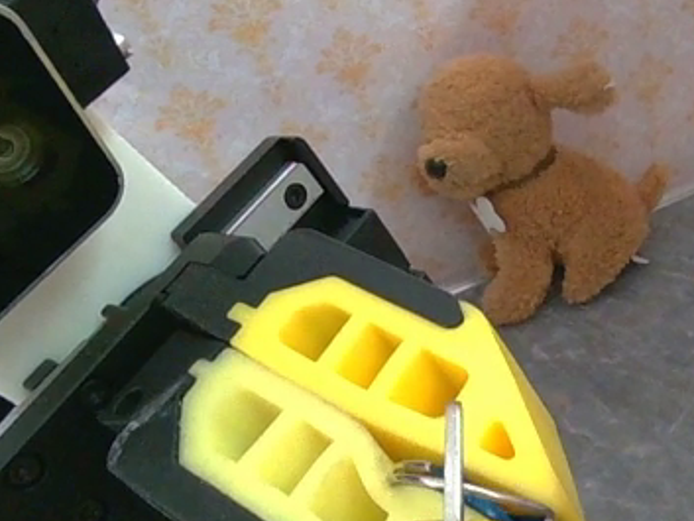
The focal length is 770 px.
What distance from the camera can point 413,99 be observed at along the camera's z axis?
0.704m

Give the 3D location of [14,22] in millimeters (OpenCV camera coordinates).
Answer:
(-45, -33, 114)

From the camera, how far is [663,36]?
72.3 centimetres

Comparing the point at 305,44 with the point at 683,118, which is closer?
the point at 305,44

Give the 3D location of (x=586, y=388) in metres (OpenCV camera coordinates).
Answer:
(0.188, 0.100, 0.582)

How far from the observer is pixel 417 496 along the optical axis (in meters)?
0.107

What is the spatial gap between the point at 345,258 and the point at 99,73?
0.050 metres

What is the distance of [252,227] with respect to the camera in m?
0.167

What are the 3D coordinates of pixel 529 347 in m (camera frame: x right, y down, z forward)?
(0.155, 0.073, 0.637)

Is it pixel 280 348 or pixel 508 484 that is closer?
pixel 508 484

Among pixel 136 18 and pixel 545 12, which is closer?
pixel 136 18

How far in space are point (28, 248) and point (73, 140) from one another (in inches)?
0.72

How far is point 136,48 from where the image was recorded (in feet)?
2.075

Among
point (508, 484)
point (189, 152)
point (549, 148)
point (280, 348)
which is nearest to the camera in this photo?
point (508, 484)

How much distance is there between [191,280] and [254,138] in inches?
22.09

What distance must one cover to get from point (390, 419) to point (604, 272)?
22.37 inches

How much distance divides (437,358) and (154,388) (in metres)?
0.048

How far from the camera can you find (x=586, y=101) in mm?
578

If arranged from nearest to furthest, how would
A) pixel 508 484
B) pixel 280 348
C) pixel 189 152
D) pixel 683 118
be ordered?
pixel 508 484
pixel 280 348
pixel 189 152
pixel 683 118

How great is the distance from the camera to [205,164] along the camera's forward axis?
2.279 feet

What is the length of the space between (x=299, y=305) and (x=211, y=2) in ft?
1.787

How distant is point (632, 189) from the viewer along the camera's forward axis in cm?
65.4

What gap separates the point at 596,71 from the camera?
0.577 m
